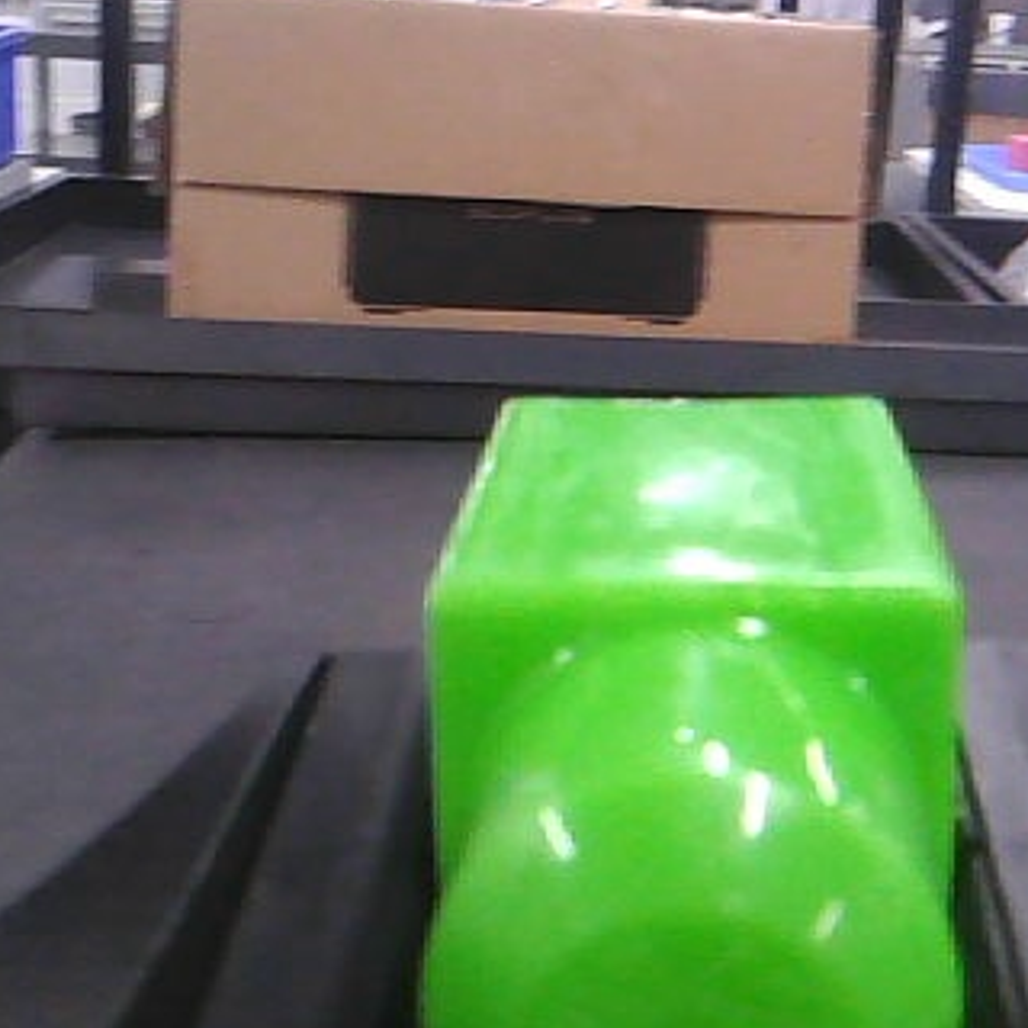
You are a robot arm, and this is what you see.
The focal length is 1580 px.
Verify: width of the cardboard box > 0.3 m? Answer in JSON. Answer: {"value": false}
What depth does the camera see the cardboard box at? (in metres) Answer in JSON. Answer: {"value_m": 1.003}
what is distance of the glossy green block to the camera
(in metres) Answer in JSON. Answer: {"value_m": 0.080}
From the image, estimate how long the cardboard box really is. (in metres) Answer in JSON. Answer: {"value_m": 0.434}
